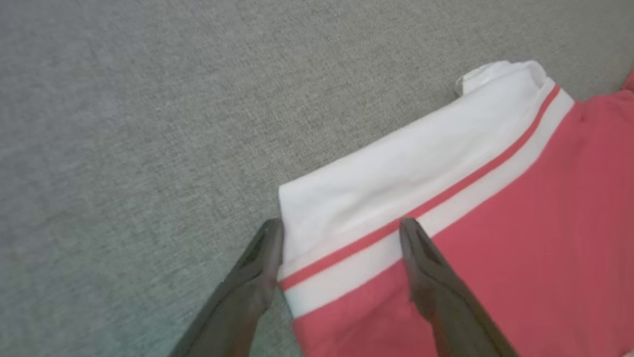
Looking through the camera, the spot at (344, 52) is about 13 cm away.
Between the spot at (190, 76) and the spot at (22, 258), the one closer to the camera is the spot at (22, 258).
Straight-line distance, the spot at (172, 106) to the spot at (22, 258): 6 cm.
The distance separating the spot at (53, 77) and the spot at (98, 218) is roughly 5 cm.
A string stretched from the spot at (219, 205) to the spot at (190, 76) would measure 5 cm.
